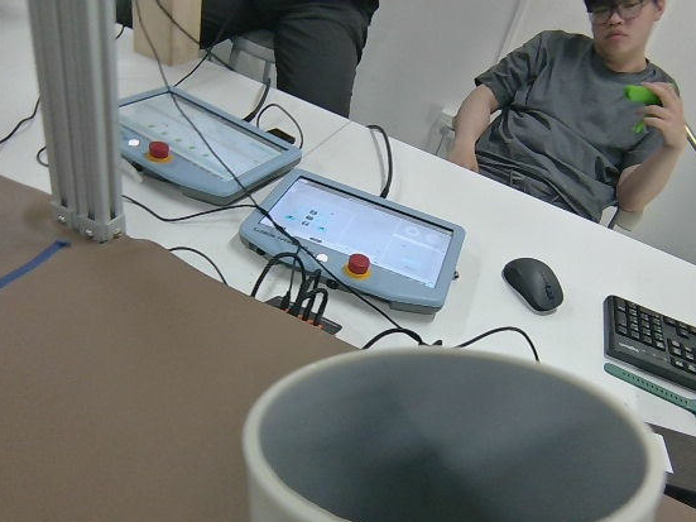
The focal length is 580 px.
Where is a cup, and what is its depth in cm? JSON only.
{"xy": [450, 504], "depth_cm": 15.1}
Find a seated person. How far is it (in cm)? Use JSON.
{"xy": [584, 101], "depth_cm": 155.1}
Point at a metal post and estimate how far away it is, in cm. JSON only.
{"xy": [77, 114], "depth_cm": 50.5}
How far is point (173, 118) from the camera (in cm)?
97.0
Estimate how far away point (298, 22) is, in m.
1.436
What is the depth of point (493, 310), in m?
0.846
